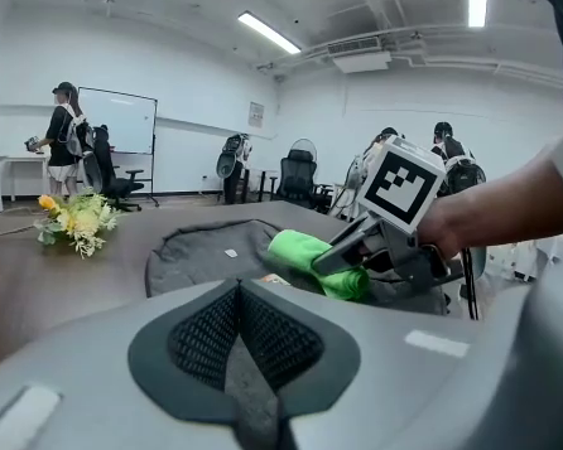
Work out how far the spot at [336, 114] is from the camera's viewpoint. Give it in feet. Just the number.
11.3
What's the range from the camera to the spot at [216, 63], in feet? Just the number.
8.8
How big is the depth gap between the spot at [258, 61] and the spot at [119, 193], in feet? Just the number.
4.9
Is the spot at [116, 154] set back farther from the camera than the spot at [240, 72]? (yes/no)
No
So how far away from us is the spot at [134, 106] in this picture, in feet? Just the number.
6.1
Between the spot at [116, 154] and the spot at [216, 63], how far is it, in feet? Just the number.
8.4
